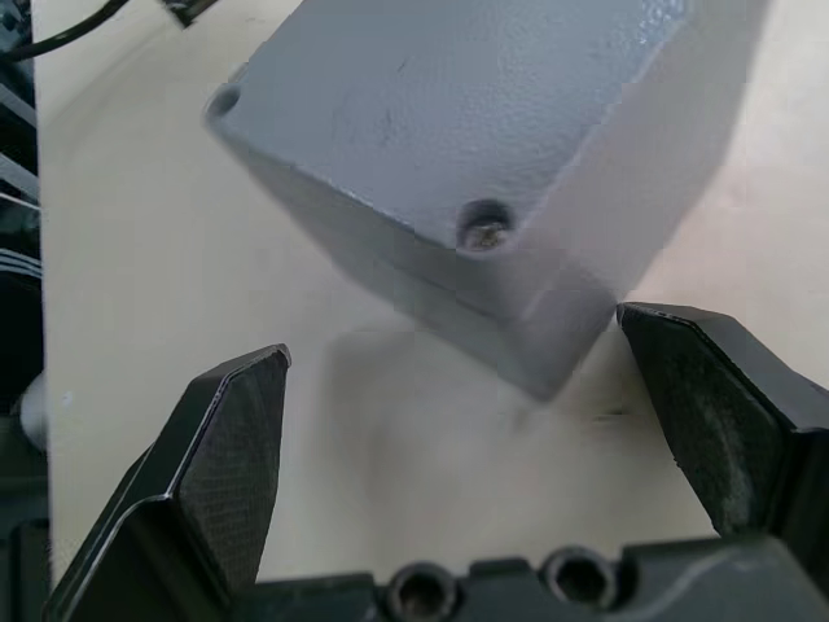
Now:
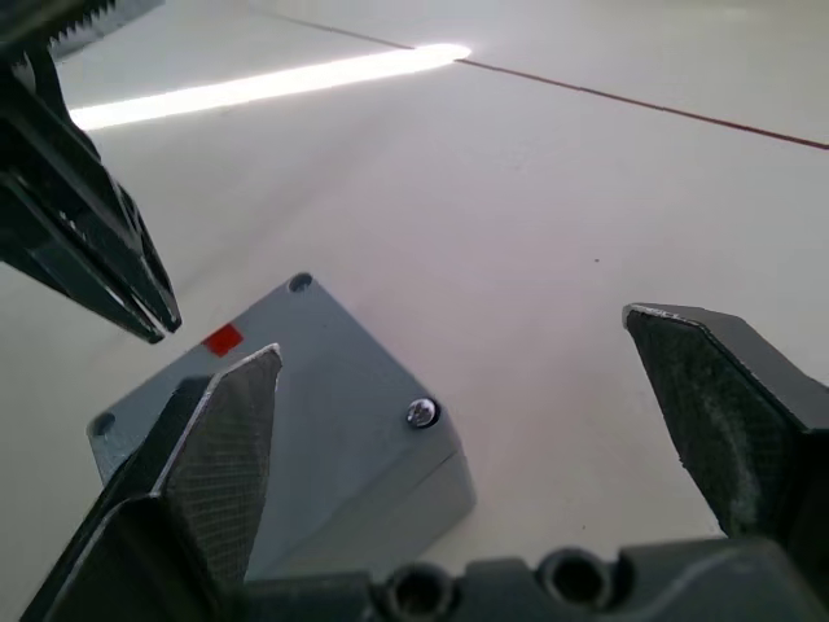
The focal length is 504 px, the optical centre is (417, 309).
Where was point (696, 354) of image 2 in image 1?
on the gripper
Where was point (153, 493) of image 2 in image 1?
on the gripper
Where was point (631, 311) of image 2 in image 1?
on the gripper
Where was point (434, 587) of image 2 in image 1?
on the gripper
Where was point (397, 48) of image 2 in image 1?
out of view
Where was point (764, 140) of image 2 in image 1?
out of view
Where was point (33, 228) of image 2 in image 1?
out of view
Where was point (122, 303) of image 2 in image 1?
out of view
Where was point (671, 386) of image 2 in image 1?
on the gripper
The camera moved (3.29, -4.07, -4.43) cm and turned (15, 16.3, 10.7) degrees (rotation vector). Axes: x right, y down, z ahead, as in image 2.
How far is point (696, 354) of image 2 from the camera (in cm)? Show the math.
In image 1: it moves with the camera, so can't triangulate
Depth by eye: about 7.8 cm
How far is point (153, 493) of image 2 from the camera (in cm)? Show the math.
In image 1: it moves with the camera, so can't triangulate
Depth by eye: about 5.8 cm
